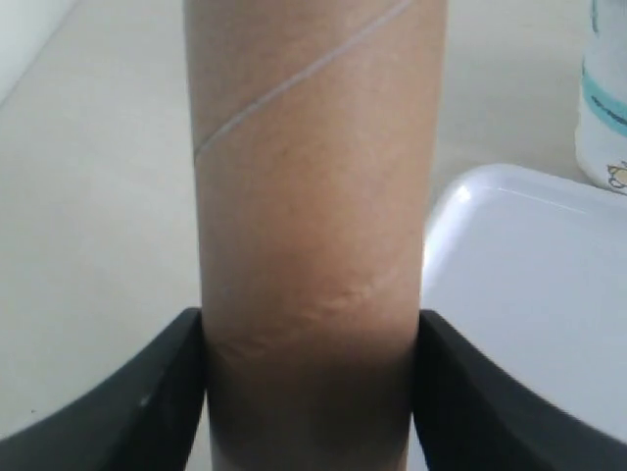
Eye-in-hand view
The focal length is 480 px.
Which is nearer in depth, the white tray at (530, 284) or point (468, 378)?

point (468, 378)

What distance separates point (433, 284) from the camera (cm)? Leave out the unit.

27.9

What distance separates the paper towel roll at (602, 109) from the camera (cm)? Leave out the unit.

23.2

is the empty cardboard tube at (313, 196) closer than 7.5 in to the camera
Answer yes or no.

Yes.

